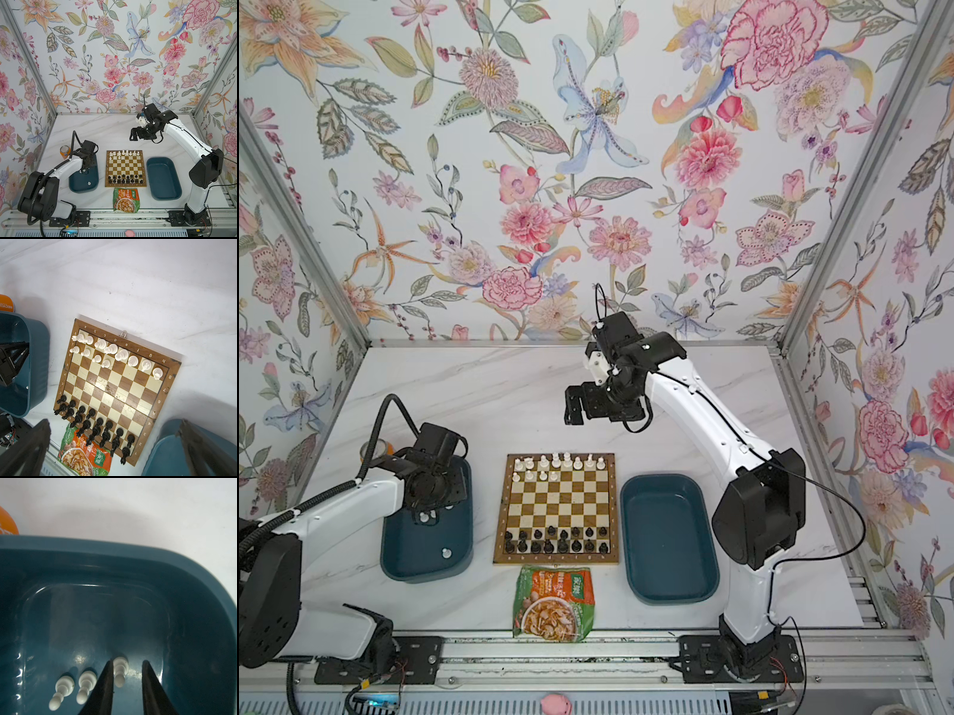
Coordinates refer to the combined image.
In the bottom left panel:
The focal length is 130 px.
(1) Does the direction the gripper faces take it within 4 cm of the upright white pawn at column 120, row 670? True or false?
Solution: true
